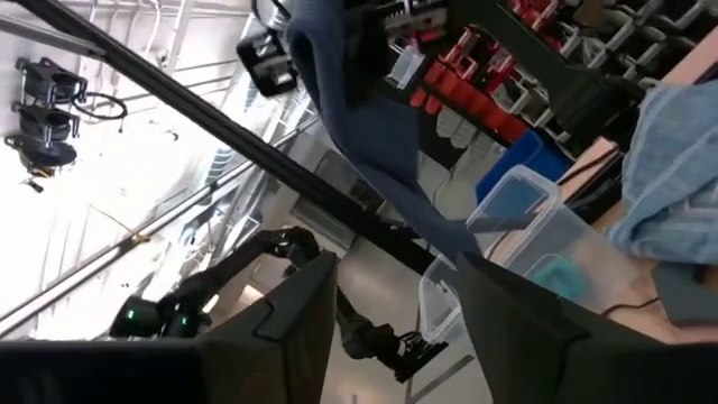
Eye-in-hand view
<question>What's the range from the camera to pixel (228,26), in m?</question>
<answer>roughly 3.8 meters</answer>
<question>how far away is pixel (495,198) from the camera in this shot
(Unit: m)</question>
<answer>roughly 0.6 meters</answer>
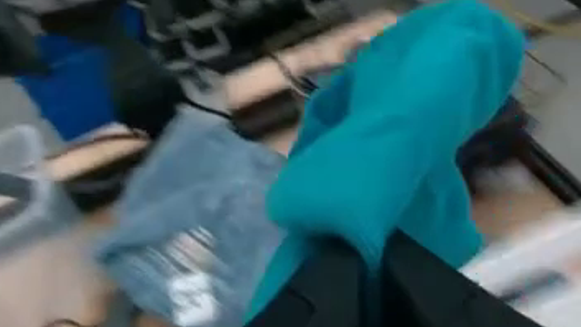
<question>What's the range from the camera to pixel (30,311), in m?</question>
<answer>roughly 0.6 meters</answer>
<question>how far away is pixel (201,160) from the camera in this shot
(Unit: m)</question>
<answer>roughly 0.6 meters</answer>
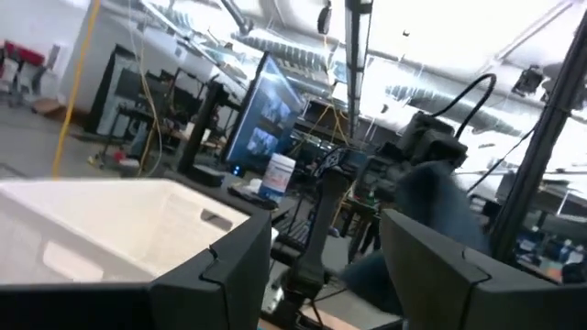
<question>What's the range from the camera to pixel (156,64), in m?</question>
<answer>roughly 5.5 meters</answer>
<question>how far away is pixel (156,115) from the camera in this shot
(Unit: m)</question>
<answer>roughly 4.6 meters</answer>
